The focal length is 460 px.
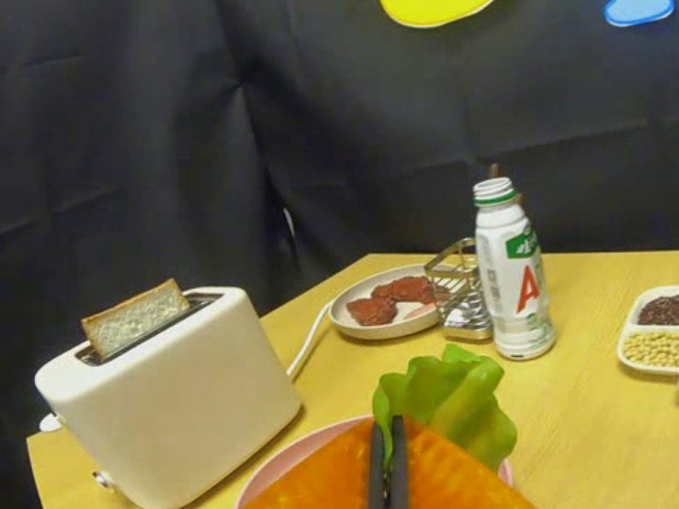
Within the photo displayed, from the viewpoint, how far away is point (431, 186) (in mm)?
826

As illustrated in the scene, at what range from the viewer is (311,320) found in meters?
0.707

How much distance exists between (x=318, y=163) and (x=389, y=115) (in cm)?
23.9

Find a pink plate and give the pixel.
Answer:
(282, 466)

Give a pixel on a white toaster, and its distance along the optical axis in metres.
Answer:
(169, 405), 0.337 metres

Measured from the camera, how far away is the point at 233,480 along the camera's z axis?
14.54 inches

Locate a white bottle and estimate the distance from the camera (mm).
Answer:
(515,272), 397 mm

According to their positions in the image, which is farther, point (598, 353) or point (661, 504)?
point (598, 353)

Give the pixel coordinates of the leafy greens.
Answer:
[451, 399]

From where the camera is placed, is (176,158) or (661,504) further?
(176,158)

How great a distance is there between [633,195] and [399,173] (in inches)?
17.23

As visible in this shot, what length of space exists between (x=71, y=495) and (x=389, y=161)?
821mm

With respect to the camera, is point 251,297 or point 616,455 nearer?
point 616,455

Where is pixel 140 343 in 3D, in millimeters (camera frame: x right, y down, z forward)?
(-165, 84, 345)

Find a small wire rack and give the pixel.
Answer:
(462, 287)

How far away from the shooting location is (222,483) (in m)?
0.367

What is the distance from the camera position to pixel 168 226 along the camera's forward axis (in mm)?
997

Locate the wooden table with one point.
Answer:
(672, 446)

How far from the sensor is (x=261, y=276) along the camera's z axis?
1134mm

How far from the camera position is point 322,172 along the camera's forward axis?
39.69 inches

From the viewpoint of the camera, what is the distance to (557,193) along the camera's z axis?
668 mm

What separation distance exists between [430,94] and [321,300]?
459 millimetres

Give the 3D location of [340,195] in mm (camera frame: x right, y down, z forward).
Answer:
(2, -147, 996)
